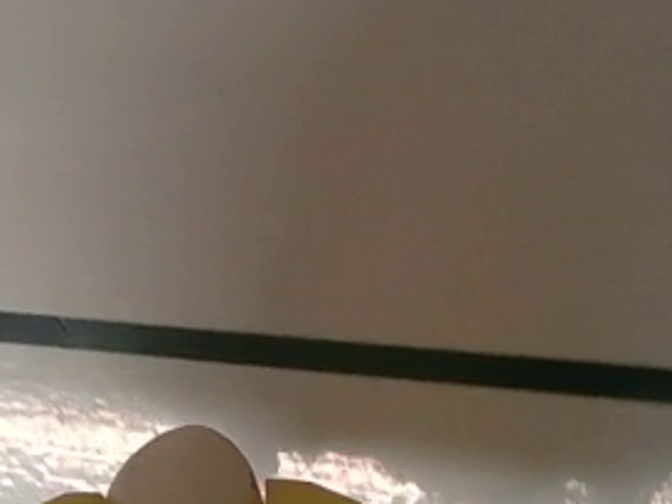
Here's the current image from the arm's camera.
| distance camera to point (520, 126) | 102 millimetres. |
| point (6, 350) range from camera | 114 millimetres. |
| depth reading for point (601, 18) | 98 millimetres. |
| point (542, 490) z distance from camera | 113 millimetres. |
